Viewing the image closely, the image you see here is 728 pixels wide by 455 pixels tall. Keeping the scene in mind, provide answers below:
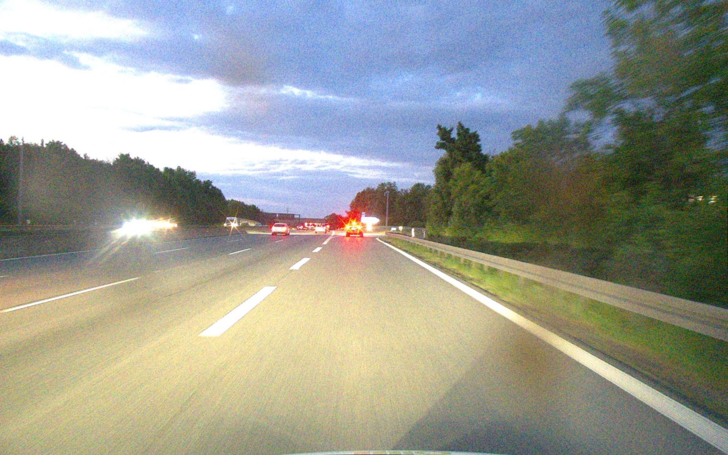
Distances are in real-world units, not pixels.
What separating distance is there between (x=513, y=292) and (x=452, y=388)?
25.4ft

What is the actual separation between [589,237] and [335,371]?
614 inches

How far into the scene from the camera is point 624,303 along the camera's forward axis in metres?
8.28

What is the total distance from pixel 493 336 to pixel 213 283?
904 centimetres

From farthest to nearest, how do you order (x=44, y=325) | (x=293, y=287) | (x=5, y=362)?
(x=293, y=287) → (x=44, y=325) → (x=5, y=362)

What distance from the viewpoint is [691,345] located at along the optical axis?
7.10m

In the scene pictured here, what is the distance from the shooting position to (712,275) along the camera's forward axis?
1151 cm

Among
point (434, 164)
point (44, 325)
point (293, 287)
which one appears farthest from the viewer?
point (434, 164)

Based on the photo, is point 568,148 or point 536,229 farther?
point 568,148

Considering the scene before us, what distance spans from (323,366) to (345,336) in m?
1.70

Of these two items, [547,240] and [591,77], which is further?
[547,240]

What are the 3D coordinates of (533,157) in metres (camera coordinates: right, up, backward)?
(8.04, 3.09, -30.08)

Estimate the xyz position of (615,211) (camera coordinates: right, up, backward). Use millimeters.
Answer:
(6672, 311, -16615)

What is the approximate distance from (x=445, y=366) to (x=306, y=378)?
5.04 feet

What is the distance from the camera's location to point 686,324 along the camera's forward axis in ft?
22.2

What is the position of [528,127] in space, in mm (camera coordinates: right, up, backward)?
(8054, 4642, -31165)

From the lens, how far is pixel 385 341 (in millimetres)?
7918

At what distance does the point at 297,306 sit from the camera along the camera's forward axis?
1128 centimetres

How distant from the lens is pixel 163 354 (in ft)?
23.3

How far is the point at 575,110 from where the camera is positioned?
17.9 m

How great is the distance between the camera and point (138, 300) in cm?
1180

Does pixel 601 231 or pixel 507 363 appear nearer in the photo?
pixel 507 363

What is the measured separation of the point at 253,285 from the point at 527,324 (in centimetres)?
776
